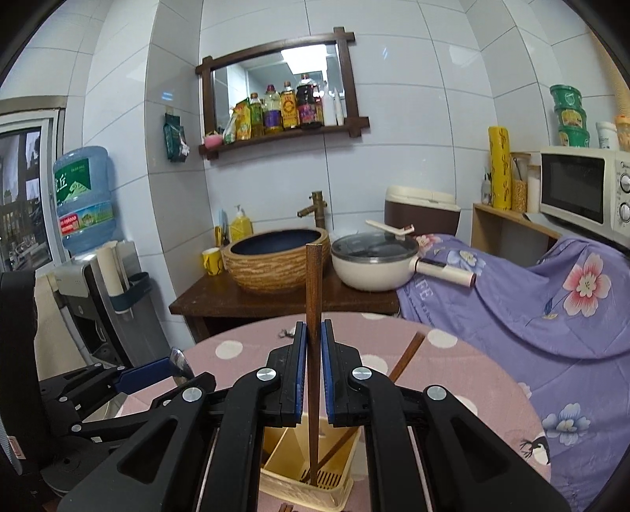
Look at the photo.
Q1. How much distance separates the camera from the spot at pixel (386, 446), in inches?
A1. Approx. 1.9 inches.

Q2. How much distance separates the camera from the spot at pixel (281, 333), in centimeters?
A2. Approx. 57.2 centimeters.

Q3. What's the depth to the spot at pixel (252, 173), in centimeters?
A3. Approx. 102.4 centimeters.

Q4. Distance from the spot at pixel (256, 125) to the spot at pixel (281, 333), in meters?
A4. Approx. 0.831 meters.

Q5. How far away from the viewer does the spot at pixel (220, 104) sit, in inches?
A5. Approx. 36.6 inches.

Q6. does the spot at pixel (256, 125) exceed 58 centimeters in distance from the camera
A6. Yes.

